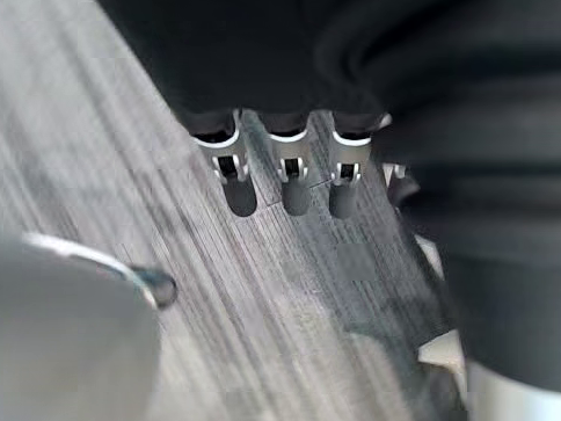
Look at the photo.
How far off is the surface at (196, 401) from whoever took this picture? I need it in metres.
approximately 0.495m

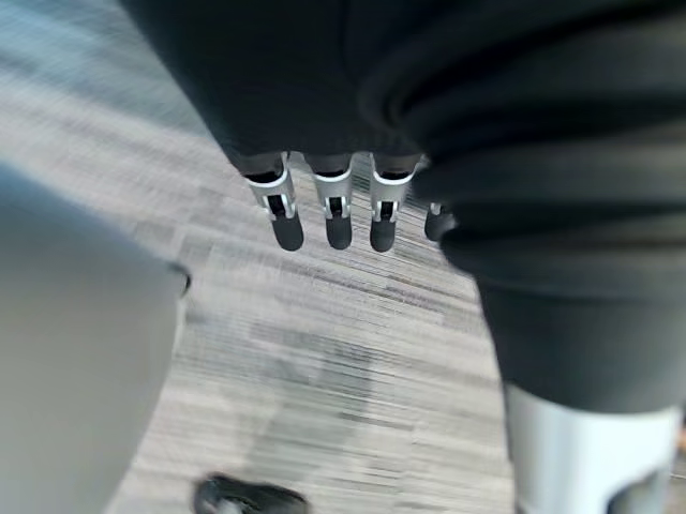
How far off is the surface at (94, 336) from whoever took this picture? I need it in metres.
approximately 0.136m

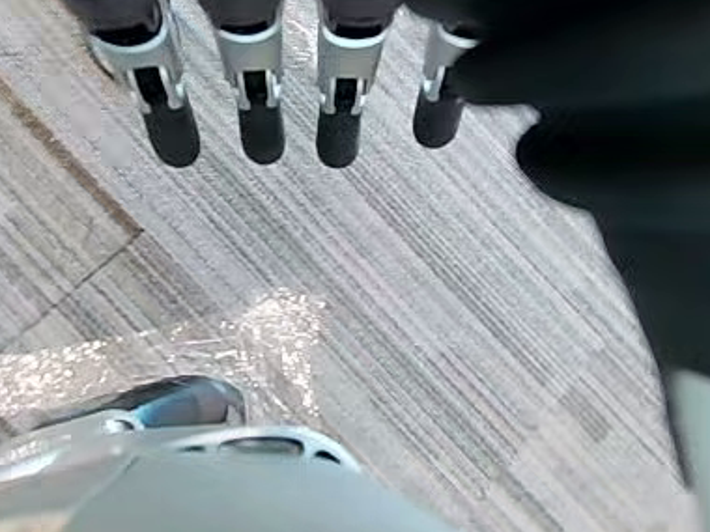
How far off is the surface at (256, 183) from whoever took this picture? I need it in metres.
approximately 0.584m

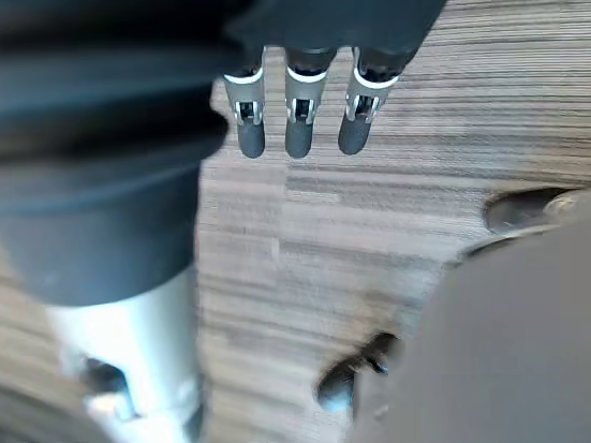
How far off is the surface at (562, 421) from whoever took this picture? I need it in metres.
approximately 0.150m

